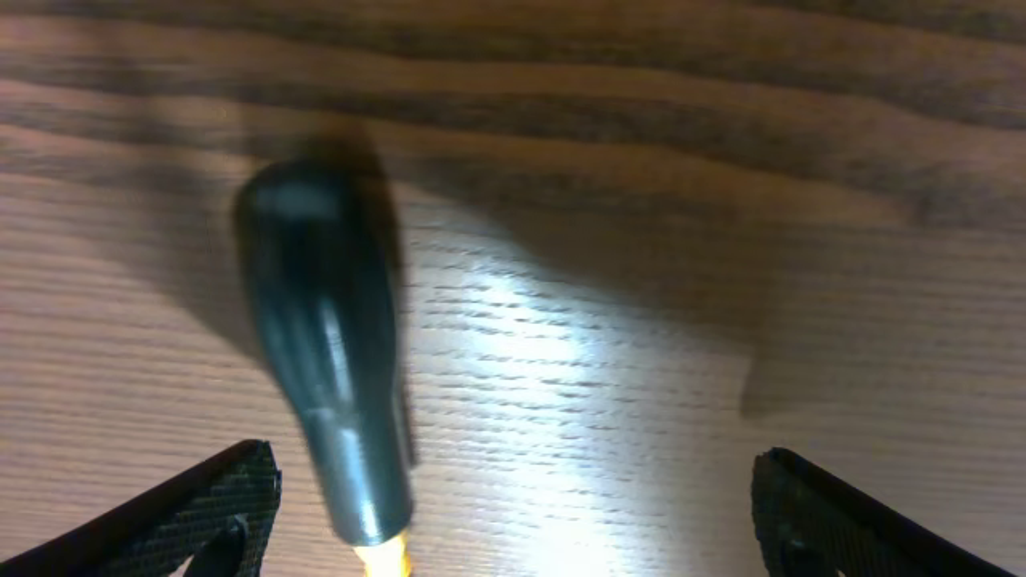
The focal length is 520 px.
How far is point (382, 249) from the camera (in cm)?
9.0
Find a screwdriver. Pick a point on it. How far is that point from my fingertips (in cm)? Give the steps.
Where the fingertips would meet: at (511, 473), depth ≈ 9.5 cm
Screwdriver: at (315, 263), depth ≈ 7.8 cm
Ahead = object depth - fingertip depth = 7.8 - 9.5 = -1.7 cm
Right of the fingertips ≈ -2.9 cm
Down from the fingertips ≈ -3.7 cm
Total distance = sqrt(ahead^2 + right^2 + down^2) = sqrt((-1.7)^2 + (-2.9)^2 + (-3.7)^2) = 5.0 cm
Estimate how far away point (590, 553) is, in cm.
13.3
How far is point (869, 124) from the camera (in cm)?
7.7
